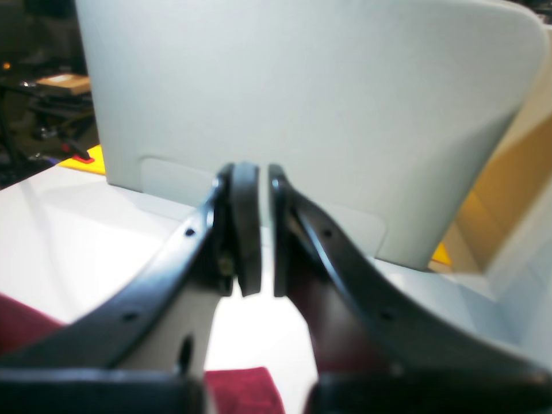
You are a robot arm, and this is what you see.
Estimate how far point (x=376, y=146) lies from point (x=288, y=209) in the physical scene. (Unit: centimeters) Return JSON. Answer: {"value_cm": 48.6}
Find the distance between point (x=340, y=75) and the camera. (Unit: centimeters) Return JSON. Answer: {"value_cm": 49.7}
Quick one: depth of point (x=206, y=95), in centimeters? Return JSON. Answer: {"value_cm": 56.9}
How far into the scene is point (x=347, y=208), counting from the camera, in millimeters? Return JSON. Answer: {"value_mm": 619}
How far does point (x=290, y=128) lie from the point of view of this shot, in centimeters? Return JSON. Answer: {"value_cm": 56.2}
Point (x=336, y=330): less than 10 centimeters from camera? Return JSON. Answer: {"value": true}
